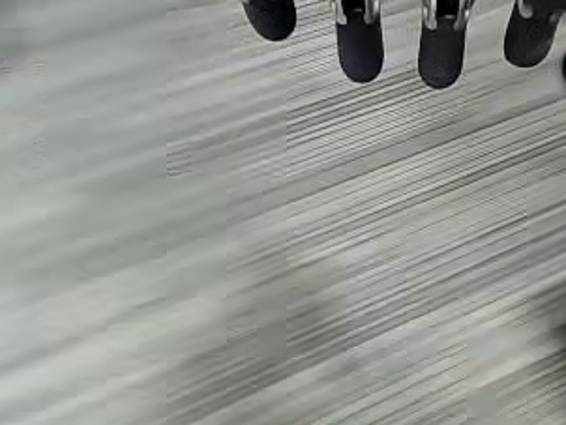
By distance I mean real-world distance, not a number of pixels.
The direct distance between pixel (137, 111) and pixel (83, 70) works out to 0.086 m.
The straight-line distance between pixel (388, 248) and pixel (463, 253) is 0.084 m.
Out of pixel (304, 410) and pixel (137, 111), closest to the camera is pixel (304, 410).
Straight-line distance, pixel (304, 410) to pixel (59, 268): 0.288 m.
